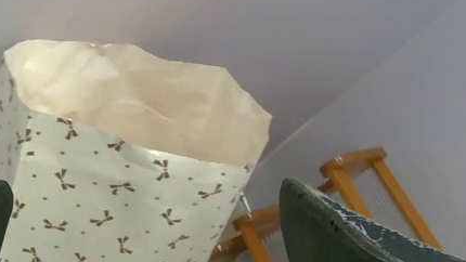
The forward distance from the fingertips along the approach axis to the bag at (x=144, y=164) is 9.9 centimeters.
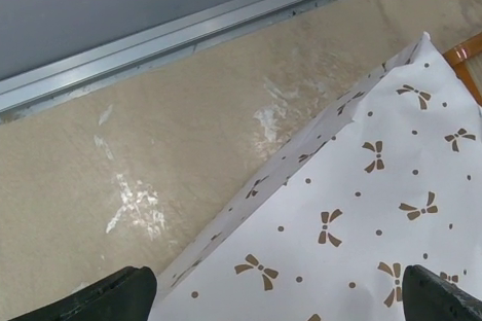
The forward distance from the fingertips along the approach axis to the bow-printed paper bag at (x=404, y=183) is 5.9 centimeters.
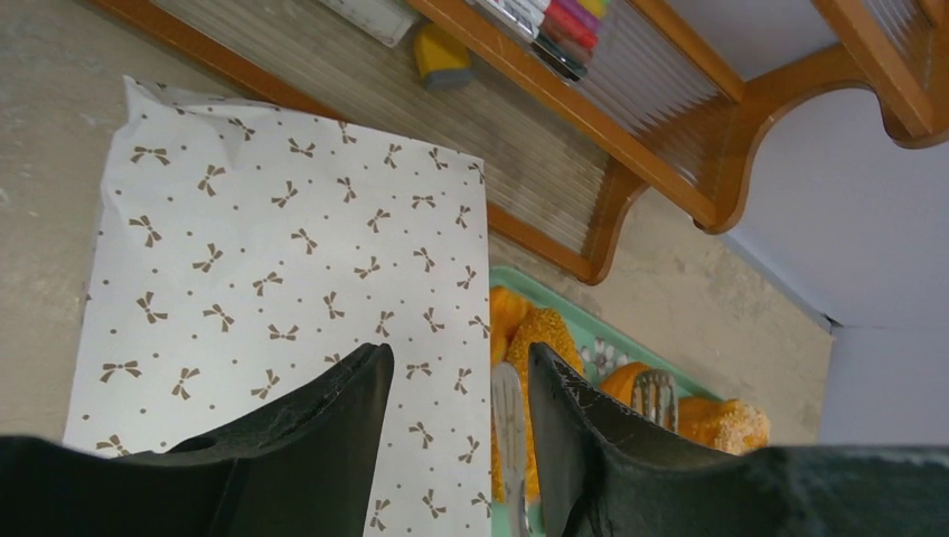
The forward distance from the fingertips along the approach axis to the bow-printed paper bag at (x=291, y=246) is 13.8 centimeters.
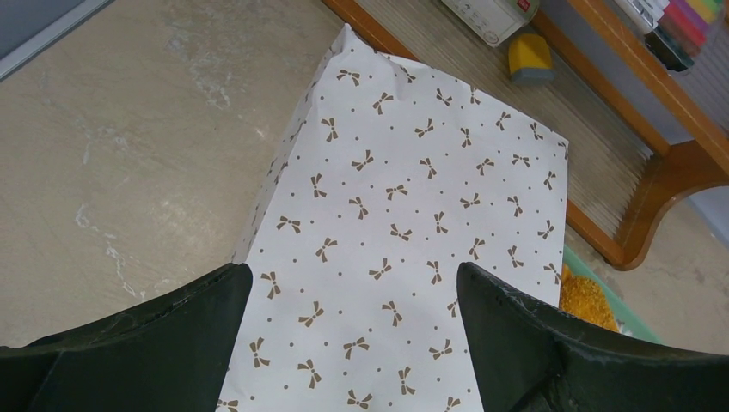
The forward distance from the fingertips along the approach axis to the bow-printed paper bag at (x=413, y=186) is 12.9 centimeters.
